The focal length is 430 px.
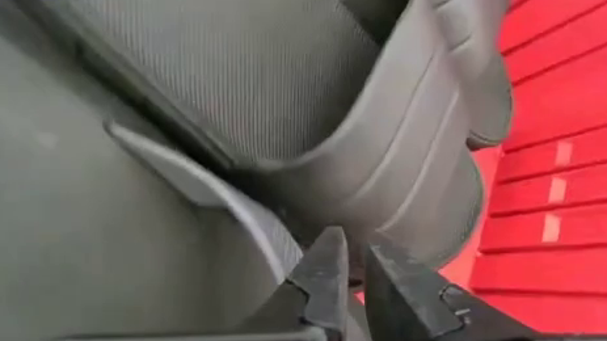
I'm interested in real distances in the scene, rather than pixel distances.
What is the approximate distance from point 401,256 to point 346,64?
0.082m

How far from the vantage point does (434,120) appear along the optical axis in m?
0.153

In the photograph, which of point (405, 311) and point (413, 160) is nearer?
point (405, 311)

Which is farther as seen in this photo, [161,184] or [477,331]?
[161,184]

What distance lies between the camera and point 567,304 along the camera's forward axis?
240 millimetres

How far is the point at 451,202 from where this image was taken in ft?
0.622

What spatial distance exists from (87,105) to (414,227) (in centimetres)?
11.7

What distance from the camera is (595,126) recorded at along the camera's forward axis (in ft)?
0.938

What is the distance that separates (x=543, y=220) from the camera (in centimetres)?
28.2

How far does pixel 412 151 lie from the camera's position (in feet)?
0.474

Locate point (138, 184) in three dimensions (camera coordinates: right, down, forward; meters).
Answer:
(-0.047, 0.004, 0.122)

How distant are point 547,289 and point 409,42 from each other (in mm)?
203

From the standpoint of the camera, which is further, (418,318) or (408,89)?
(408,89)

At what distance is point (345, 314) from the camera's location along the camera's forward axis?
0.065m

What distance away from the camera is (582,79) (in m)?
0.295

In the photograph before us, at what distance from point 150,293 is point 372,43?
11.4 centimetres

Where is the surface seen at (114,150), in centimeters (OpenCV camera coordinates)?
(-5.3, -0.6, 12.0)

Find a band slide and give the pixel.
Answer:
[418, 137]
